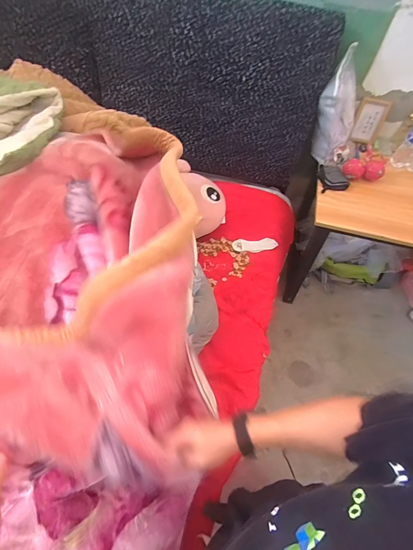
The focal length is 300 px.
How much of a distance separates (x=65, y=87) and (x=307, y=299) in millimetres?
1612

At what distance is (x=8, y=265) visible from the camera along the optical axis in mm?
748

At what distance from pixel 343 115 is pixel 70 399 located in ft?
4.267

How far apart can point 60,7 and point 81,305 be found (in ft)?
3.690

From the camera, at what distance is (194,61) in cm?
104.4

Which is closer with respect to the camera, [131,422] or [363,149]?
[131,422]

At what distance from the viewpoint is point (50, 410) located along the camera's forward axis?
1.640 feet

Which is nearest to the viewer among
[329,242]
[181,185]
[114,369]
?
[114,369]

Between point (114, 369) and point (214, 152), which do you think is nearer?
point (114, 369)

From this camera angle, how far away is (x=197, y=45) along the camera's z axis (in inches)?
39.77

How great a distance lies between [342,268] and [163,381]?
152.6cm

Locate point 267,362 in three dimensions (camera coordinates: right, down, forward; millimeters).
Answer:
(326, 466, 1579)

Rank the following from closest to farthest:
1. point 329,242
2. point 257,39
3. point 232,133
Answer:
point 257,39, point 232,133, point 329,242

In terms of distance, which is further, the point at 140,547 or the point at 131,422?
the point at 140,547

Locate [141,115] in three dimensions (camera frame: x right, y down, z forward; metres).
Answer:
(-0.270, -0.660, 1.218)

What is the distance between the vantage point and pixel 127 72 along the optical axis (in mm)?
1129

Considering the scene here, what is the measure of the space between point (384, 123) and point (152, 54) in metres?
1.054

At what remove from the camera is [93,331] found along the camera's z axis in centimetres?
59.5

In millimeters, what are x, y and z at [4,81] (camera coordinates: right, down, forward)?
(-677, -650, 989)

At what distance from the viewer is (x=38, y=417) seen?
0.487 metres

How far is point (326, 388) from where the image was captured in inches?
60.28

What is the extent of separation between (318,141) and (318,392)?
1201 mm

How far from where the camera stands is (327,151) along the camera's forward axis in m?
1.210
